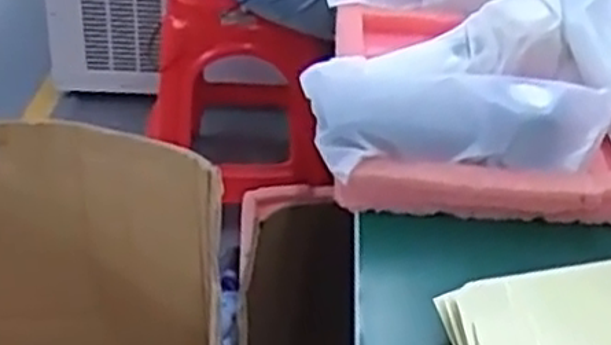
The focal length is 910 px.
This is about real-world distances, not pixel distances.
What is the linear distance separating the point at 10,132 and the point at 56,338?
0.830 feet

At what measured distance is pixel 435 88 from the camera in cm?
54.8

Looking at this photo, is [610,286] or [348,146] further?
[348,146]

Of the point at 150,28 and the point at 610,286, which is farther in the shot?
the point at 150,28

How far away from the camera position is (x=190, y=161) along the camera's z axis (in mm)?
889

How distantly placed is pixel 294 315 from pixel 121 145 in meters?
0.237

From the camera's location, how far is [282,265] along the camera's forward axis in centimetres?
90.2

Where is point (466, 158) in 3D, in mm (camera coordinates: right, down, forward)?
(100, -8, 559)

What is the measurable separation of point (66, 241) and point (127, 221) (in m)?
0.078

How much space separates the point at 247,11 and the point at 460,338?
3.653ft

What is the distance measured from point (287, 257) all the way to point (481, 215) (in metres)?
0.365

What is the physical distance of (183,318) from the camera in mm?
1017

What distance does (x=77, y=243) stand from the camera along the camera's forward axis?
0.991 metres

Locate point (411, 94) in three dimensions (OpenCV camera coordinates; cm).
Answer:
(6.5, -4.8, 55.0)

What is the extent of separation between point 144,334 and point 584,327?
69.0 centimetres

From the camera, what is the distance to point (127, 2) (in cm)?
192.2

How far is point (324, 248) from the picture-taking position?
35.20 inches

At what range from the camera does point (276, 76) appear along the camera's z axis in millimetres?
1673

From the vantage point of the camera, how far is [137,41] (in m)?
1.988

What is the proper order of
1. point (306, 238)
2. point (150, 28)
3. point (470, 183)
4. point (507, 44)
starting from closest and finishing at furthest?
1. point (470, 183)
2. point (507, 44)
3. point (306, 238)
4. point (150, 28)

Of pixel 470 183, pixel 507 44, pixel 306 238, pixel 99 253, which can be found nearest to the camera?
pixel 470 183

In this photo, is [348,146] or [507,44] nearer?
[348,146]

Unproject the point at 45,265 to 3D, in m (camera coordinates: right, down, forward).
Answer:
(-0.272, 0.097, 1.013)
